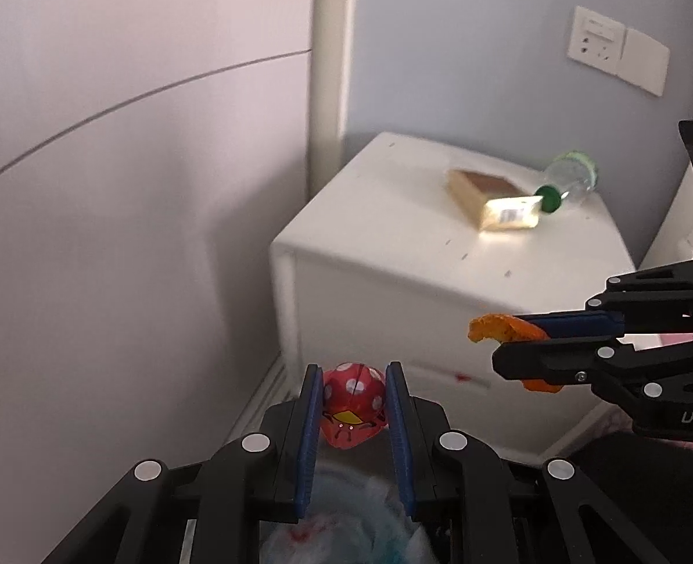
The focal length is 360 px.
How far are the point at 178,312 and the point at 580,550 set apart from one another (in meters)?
0.41

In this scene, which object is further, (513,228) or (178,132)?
(513,228)

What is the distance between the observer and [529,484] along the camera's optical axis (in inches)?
2.46

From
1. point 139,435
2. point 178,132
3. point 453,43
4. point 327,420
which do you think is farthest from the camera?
point 453,43

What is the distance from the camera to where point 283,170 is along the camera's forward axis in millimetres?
523

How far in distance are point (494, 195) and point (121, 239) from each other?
35.3 cm

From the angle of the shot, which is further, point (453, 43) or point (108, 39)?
point (453, 43)

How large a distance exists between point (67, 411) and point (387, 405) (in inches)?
12.30

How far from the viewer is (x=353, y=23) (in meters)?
0.46

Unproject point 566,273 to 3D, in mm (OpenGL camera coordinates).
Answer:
(215, 9, -307)

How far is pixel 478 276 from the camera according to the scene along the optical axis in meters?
0.29

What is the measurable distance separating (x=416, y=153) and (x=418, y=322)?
28.1cm

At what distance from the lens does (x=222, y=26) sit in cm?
28.4

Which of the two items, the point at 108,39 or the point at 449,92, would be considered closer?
the point at 108,39

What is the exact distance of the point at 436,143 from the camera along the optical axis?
0.53 meters

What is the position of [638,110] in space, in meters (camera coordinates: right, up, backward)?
(0.439, 0.263, -0.363)

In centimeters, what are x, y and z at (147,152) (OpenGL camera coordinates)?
(-17.4, 11.4, -26.7)

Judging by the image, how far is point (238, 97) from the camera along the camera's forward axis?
359 millimetres

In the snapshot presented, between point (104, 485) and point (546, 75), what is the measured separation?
2.588 feet

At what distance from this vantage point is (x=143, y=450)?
358 mm

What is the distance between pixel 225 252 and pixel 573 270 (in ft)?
1.32

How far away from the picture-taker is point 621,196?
0.46 metres

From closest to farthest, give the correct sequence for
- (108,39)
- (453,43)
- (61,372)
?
1. (108,39)
2. (61,372)
3. (453,43)
